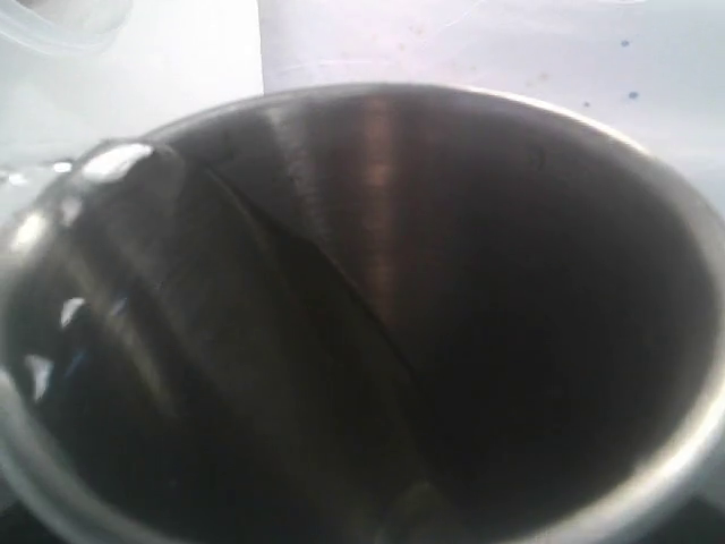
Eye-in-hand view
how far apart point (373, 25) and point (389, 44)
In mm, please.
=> ~43 millimeters
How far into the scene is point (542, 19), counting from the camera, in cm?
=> ~59.0 centimeters
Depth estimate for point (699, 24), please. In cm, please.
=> ~51.7 centimeters
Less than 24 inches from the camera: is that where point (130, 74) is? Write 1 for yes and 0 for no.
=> 1
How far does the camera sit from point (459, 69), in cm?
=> ~61.1 centimeters
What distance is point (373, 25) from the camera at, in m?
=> ~0.690 meters
